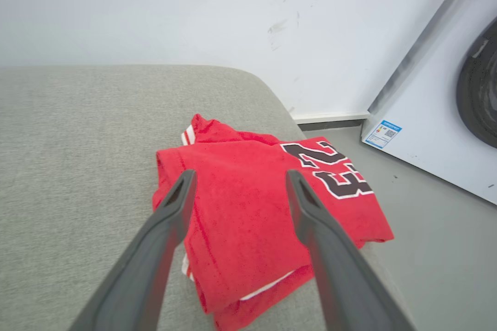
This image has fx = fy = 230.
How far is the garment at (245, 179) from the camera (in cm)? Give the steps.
Real size ≈ 18.8 cm
Edges: (210, 120), (306, 281)
Size in pixels = √((306 - 210)² + (281 - 120)²) = 187 px
Depth = focal length · real size / size in pixels = 230 · 18.8 / 187 = 23.1 cm
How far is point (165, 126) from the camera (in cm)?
27.3
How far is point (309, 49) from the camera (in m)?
0.630
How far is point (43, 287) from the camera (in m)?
0.151
